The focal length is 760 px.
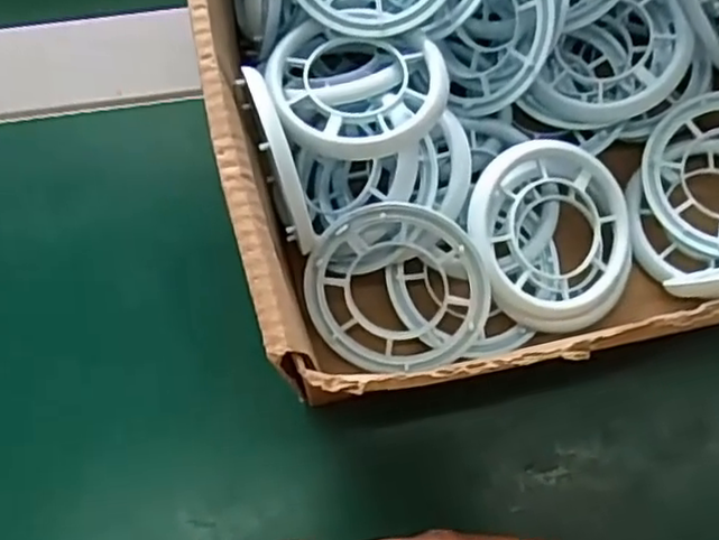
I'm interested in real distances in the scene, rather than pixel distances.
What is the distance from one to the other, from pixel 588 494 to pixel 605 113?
127 mm

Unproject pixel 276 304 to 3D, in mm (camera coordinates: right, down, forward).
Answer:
(-20, 8, 188)

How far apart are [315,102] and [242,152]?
4.2 cm

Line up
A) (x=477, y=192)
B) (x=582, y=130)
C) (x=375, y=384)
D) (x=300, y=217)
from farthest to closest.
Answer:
(x=582, y=130), (x=477, y=192), (x=300, y=217), (x=375, y=384)

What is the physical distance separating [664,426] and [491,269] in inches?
3.09

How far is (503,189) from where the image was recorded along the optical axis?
243 millimetres

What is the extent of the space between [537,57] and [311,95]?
0.073 meters

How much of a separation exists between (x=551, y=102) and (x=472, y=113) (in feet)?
0.093

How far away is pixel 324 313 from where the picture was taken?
24.7cm

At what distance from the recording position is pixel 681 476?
0.803 ft

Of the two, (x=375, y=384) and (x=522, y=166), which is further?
(x=522, y=166)

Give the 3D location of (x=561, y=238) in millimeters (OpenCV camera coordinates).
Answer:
(69, -11, 259)

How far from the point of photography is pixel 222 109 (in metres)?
0.204

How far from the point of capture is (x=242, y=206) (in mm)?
195

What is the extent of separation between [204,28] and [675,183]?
165 mm

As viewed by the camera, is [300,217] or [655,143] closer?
[300,217]

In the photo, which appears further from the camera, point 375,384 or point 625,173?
point 625,173

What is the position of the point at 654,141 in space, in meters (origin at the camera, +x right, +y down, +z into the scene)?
(0.101, -0.044, 0.261)

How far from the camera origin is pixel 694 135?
0.261 metres

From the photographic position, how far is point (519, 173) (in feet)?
0.809

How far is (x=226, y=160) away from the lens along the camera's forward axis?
200mm

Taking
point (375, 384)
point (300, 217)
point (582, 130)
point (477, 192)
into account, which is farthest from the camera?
point (582, 130)

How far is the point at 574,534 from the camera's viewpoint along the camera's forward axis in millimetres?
246
